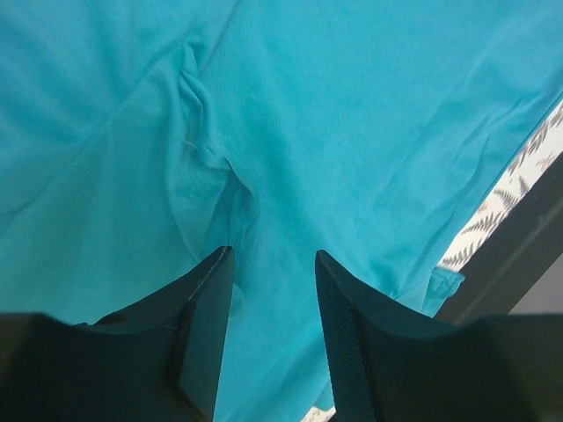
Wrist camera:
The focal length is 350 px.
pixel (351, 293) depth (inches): 3.7
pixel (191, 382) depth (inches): 3.1
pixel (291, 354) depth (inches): 10.5
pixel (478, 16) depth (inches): 8.3
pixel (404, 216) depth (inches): 10.1
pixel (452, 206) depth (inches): 10.6
